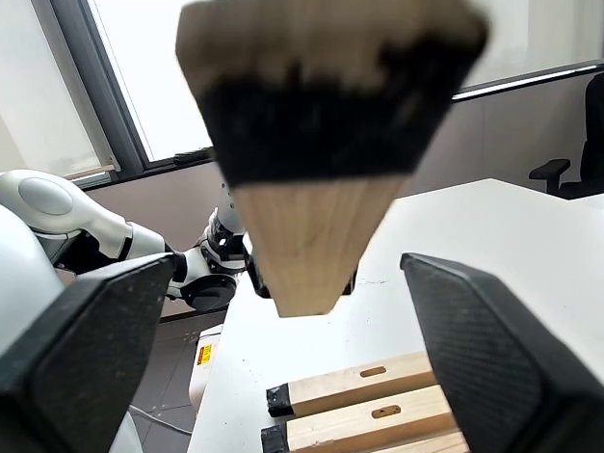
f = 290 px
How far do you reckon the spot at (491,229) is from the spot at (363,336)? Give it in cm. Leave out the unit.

38.3

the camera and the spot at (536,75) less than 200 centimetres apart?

yes

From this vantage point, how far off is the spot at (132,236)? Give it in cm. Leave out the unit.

37.5

